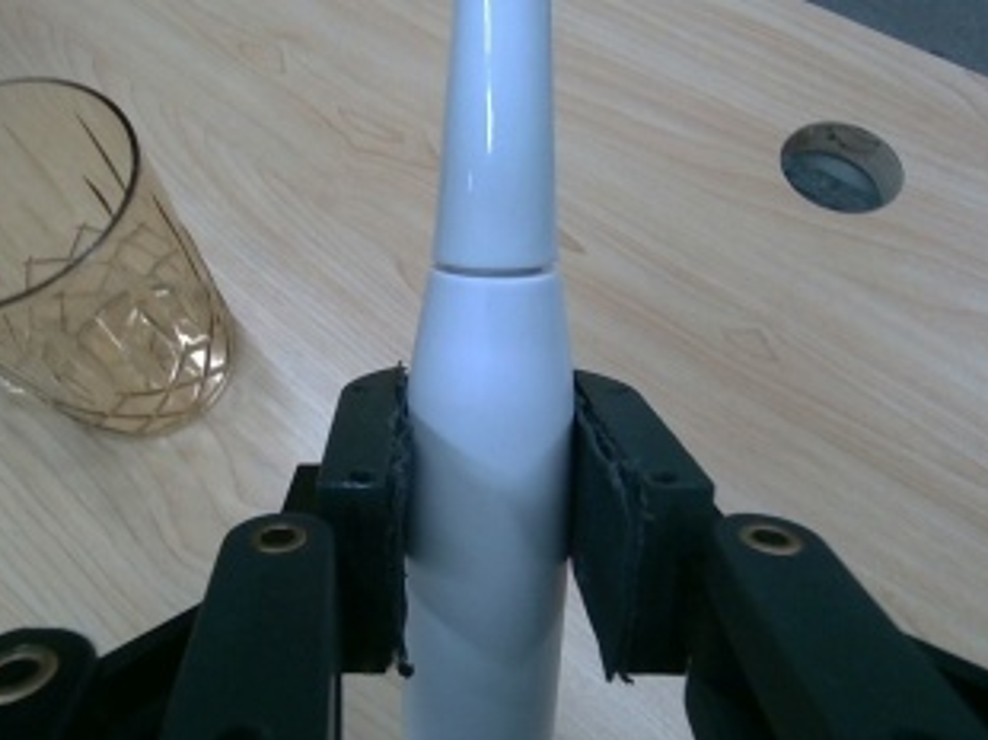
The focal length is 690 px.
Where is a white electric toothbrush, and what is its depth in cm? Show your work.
Pixel: (492, 288)
Edge pixels: (409, 381), (571, 384)
Span in the image = sqrt((571 - 409)^2 + (384 - 381)^2) = 162 px
True span: about 2.2 cm
Distance from the camera = focal length * true span / span in the image = 690 * 2.2 / 162 = 9.4 cm
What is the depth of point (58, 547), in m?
0.241
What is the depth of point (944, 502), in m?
0.232
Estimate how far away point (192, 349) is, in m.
0.231
